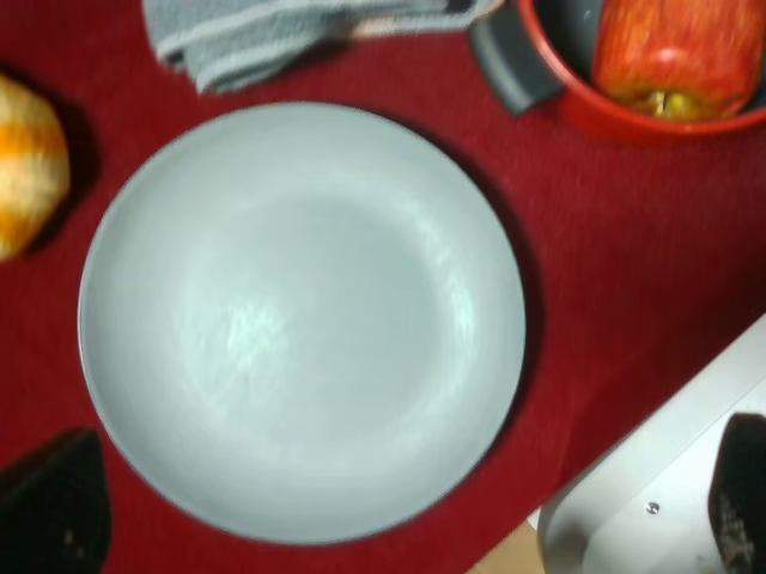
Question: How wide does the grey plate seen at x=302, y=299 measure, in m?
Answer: about 0.219 meters

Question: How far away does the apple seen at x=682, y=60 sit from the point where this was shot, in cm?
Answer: about 29.0 centimeters

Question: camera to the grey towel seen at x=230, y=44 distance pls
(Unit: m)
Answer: about 0.339 meters

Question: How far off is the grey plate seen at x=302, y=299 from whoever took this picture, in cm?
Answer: about 37.2 centimeters

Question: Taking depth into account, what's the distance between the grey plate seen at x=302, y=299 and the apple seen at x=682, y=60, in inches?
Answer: about 8.0 inches

